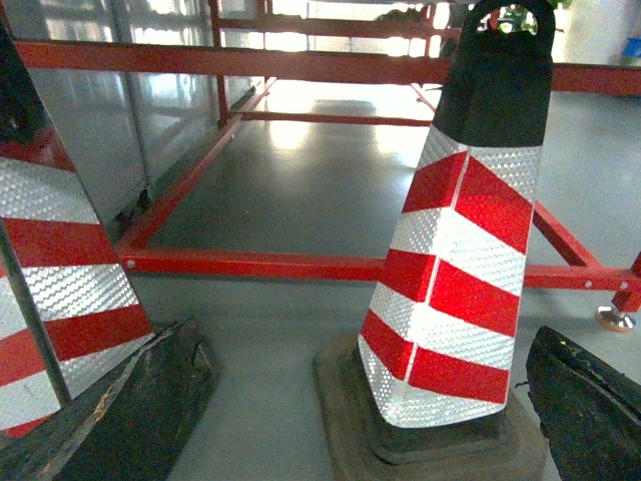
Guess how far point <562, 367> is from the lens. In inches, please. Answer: 3.4 inches from the camera.
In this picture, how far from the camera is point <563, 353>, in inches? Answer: 3.5 inches from the camera.
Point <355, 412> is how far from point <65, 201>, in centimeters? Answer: It comes to 54.4 centimeters.
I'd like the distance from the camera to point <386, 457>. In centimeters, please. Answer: Somewhere near 62.7 centimeters.
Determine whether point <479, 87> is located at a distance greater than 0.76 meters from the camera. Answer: No.
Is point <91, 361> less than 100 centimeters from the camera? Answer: Yes.
